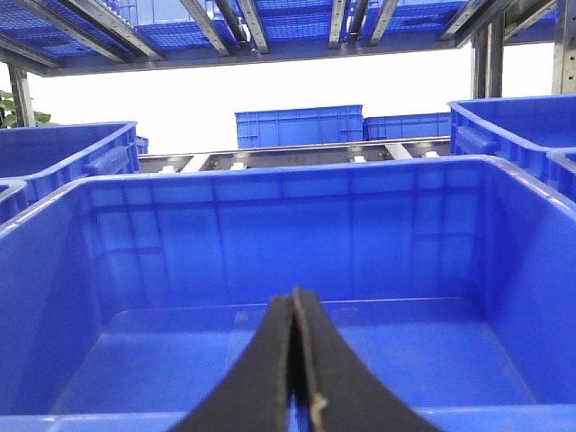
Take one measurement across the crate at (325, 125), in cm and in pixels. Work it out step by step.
True size ≈ 42.6 cm
Edge pixels: (236, 130), (361, 122)
Size in the image = sqrt((361 - 236)^2 + (130 - 122)^2) = 125 px
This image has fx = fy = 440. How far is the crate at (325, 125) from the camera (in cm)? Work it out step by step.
Distance = focal length * true size / size in the image = 440 * 42.6 / 125 = 150.0 cm
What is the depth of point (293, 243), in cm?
47.0
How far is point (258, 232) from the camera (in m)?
0.467
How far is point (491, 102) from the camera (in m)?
0.739
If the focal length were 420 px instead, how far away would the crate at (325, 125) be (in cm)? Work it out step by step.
Distance = focal length * true size / size in the image = 420 * 42.6 / 125 = 143.1 cm
